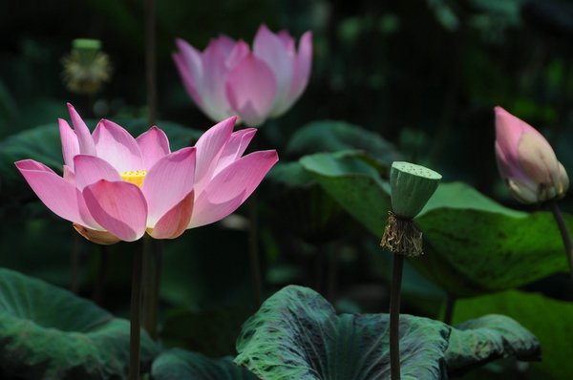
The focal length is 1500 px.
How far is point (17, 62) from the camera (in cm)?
296.7
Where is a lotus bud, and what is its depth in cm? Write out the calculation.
Location: (527, 161)
Opposite edges: (495, 109), (551, 199)
Size in the image = √((551 − 495)² + (199 − 109)²) = 106 px
Real size ≈ 10.6 cm
Distance = focal length × real size ÷ size in the image = 1500 × 10.6 ÷ 106 = 150.0 cm
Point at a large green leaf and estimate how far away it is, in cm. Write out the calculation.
Location: (340, 140)
Opposite edges: (293, 135), (397, 151)
Size in the image = √((397 − 293)² + (151 − 135)²) = 105 px
Real size ≈ 15.3 cm
Distance = focal length × real size ÷ size in the image = 1500 × 15.3 ÷ 105 = 218.6 cm
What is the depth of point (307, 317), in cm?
144.7
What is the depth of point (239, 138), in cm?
143.0
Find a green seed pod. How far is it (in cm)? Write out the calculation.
Location: (411, 188)
Opposite edges: (402, 218), (417, 165)
Size in the image = √((417 − 402)² + (218 − 165)²) = 55 px
Real size ≈ 4.6 cm
Distance = focal length × real size ÷ size in the image = 1500 × 4.6 ÷ 55 = 125.5 cm
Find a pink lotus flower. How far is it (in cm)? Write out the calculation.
Location: (147, 179)
Opposite edges: (31, 185), (273, 164)
Size in the image = √((273 − 31)² + (185 − 164)²) = 243 px
Real size ≈ 21.8 cm
Distance = focal length × real size ÷ size in the image = 1500 × 21.8 ÷ 243 = 134.6 cm
